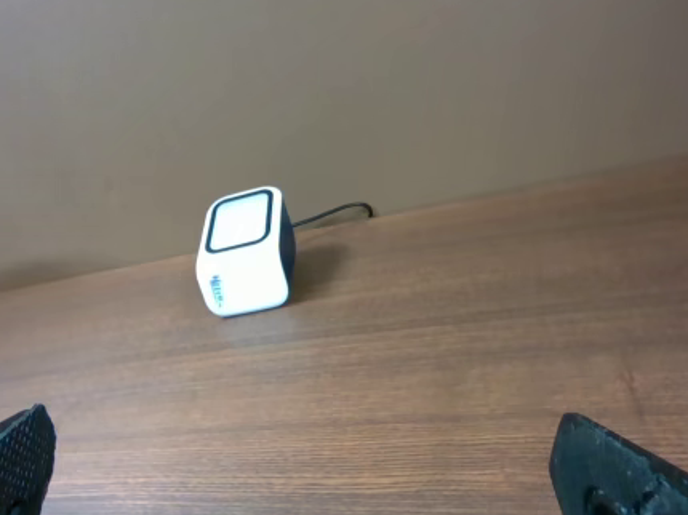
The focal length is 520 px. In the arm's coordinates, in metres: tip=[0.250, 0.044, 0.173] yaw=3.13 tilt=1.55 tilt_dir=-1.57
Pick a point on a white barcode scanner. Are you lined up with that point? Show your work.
White barcode scanner: at (248, 245)
Where the gripper would land if lowered straight down: below the image
Gap right in the image ≈ -0.099 m
Gap up in the image ≈ 0.389 m
Image right, in the arm's axes = (cos(yaw), sin(yaw)) = (cos(3.13), sin(3.13)) = (-1.000, 0.012)
Image up, in the arm's axes = (-sin(yaw), cos(yaw)) = (-0.012, -1.000)
Move = gap right * image right + gap up * image up = -0.099 * (-1.000, 0.012) + 0.389 * (-0.012, -1.000) = (0.094, -0.390) m
Goal = tip + move = (0.250, 0.044) + (0.094, -0.390) = (0.344, -0.346) m
Length of the move = sqrt(0.094^2 + (-0.390)^2) = 0.401 m
Lined up (within 0.02 m)? 0.401 >= 0.02, so no
